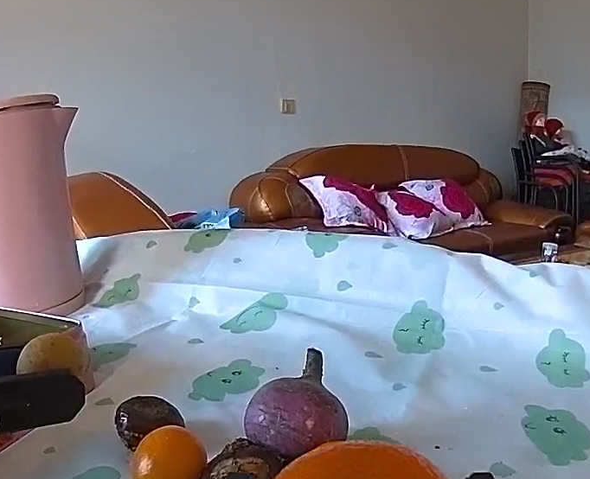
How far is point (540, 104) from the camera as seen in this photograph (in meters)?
4.30

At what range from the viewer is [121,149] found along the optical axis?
2.62m

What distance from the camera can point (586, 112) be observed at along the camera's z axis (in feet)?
12.97

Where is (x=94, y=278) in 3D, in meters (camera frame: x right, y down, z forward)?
(-0.231, 0.037, 0.584)

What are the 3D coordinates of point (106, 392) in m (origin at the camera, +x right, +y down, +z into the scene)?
(-0.132, 0.100, 0.341)

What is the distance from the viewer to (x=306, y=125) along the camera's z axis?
321.4cm

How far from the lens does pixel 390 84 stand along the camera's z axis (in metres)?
3.54

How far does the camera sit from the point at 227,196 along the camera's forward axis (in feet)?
9.80

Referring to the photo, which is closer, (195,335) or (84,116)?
(195,335)

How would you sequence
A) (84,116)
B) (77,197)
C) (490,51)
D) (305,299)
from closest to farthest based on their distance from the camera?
(305,299) → (77,197) → (84,116) → (490,51)

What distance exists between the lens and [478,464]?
9.54 inches

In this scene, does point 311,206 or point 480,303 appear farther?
point 311,206

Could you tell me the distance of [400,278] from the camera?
46.7 cm

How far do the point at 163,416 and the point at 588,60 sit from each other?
15.498ft

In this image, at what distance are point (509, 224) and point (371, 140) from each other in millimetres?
1062

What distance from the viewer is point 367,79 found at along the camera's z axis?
3.43 m

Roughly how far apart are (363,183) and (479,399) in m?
2.77

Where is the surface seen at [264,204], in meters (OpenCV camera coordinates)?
(-0.156, -0.179, 2.699)

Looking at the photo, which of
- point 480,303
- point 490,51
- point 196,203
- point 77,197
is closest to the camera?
point 480,303

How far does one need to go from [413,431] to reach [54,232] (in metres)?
0.40

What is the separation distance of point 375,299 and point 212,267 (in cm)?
17.3

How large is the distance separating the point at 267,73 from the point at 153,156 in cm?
83.7

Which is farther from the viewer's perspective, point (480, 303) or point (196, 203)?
point (196, 203)
